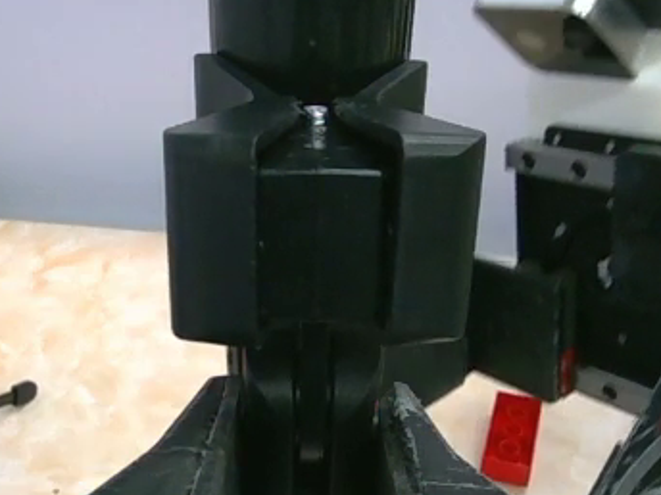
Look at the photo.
Along the viewing direction, how far away is point (183,428)?
Answer:
11.8 cm.
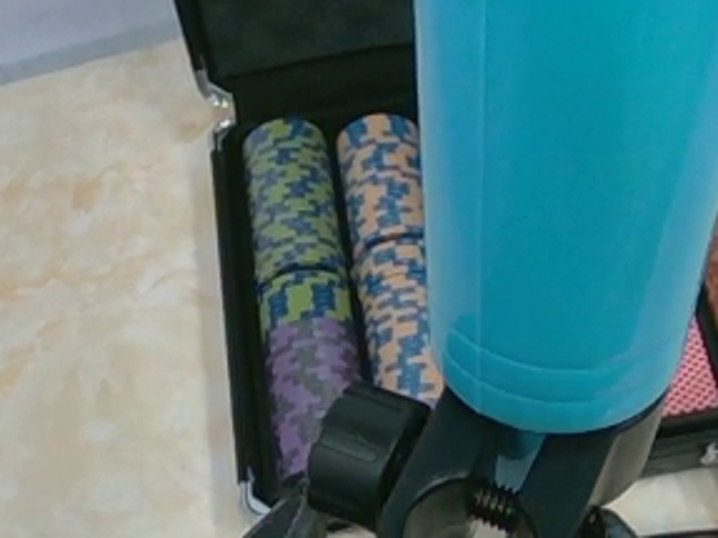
Along the viewing direction, how far away is point (659,256)?
Answer:
10.6 cm.
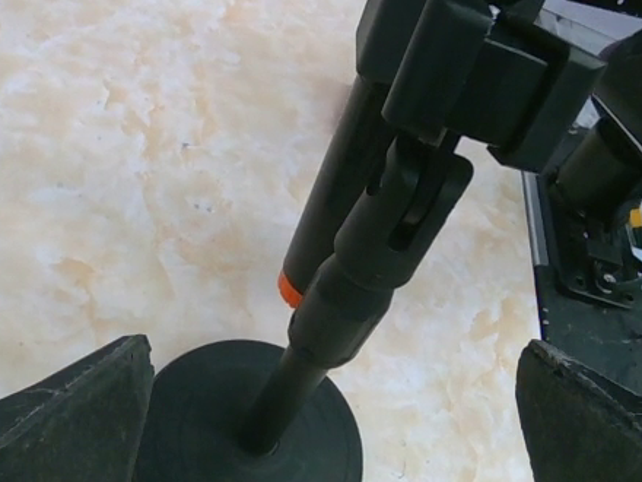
Along the viewing direction, how far away is point (165,244)?
Answer:
34.9 cm.
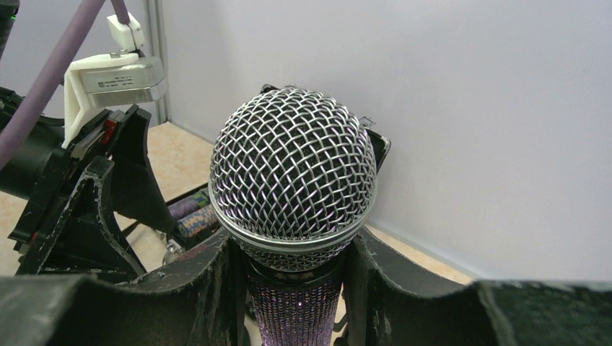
Along the viewing direction, how far away is point (162,202)?
Answer:
30.7 cm.
